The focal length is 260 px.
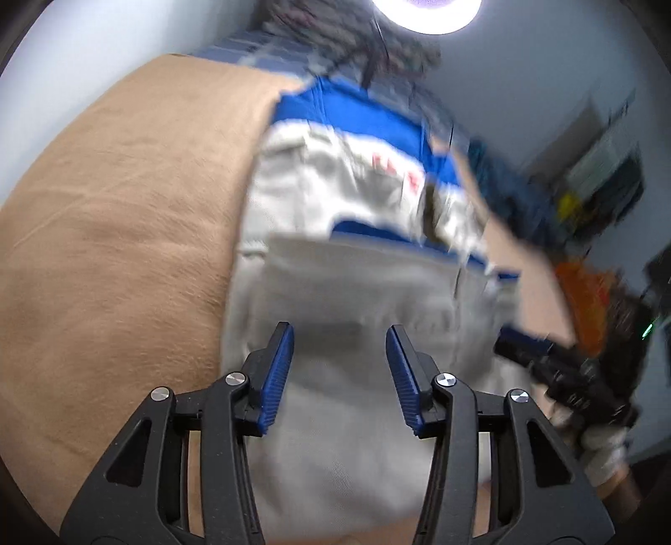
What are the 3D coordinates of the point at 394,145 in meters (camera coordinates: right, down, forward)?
(0.092, -0.190, 0.367)

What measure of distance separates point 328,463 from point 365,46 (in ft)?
2.16

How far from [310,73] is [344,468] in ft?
2.31

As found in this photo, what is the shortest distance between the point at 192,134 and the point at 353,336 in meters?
0.24

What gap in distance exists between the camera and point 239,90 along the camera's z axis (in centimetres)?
28.9

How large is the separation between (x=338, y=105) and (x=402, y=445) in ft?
1.43

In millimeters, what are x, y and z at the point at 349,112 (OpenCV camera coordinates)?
(21, -244, 356)

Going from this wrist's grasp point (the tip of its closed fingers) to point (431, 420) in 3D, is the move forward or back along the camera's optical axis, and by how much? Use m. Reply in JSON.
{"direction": "back", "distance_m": 0.067}

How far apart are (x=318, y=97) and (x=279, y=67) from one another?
0.26 meters

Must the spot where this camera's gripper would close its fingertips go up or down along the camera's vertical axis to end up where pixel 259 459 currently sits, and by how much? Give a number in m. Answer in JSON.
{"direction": "down", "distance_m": 0.065}

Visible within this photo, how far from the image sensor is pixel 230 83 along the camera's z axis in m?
0.29

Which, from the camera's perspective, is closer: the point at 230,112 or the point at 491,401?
the point at 491,401

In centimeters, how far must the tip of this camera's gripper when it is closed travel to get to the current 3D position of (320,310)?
1.6

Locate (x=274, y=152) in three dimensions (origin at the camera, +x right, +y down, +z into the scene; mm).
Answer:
(-54, -100, 207)

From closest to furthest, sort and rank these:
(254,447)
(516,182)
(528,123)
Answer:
1. (254,447)
2. (516,182)
3. (528,123)

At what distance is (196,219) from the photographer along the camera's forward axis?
0.16m

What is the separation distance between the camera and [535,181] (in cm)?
158.6

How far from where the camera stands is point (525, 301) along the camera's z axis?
0.33m

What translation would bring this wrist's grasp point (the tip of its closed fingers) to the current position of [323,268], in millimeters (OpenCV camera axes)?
(-6, -34, 11)

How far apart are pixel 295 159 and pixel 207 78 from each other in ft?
0.88

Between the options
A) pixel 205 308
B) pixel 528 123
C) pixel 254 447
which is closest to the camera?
pixel 254 447

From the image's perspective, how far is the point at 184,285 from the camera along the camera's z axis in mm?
138

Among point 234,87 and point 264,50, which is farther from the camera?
point 264,50

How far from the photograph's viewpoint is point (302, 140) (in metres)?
0.21

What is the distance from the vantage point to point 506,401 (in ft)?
0.20

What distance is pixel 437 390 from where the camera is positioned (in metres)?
0.07
